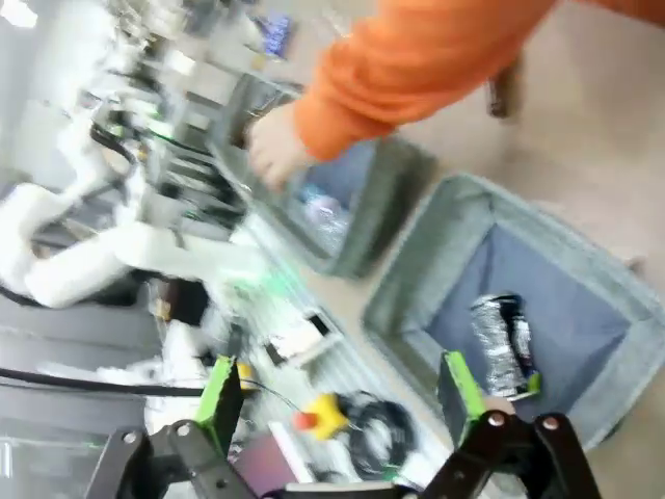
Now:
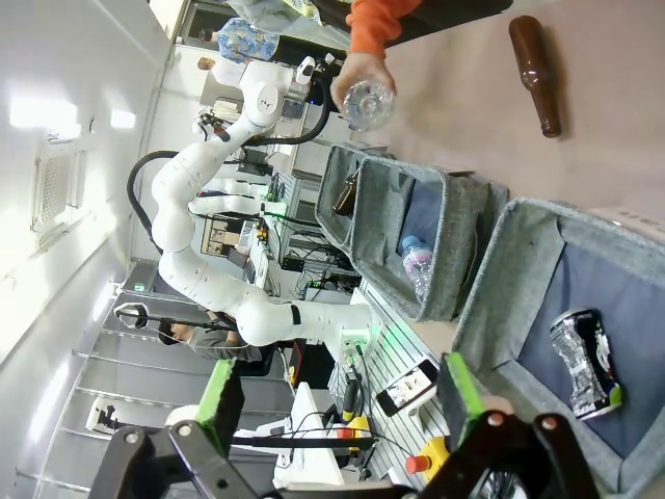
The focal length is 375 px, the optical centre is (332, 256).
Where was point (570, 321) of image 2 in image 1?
[496, 304]
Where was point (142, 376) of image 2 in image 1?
[12, 302]
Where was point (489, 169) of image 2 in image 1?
[420, 132]
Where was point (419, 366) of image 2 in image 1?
[310, 319]
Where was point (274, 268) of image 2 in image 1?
[149, 192]
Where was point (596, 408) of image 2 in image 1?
[516, 393]
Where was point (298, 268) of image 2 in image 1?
[174, 195]
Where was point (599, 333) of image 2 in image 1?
[520, 319]
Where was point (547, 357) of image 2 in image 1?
[459, 332]
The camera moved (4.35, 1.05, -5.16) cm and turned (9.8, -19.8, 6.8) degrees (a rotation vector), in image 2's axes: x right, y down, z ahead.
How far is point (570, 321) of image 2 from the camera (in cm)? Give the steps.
Same point in image 1: (496, 304)
Lens distortion: too large to triangulate
Depth: about 31.3 cm
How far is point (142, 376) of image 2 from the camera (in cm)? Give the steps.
Same point in image 1: (12, 302)
Lens distortion: too large to triangulate
Depth: about 357.9 cm
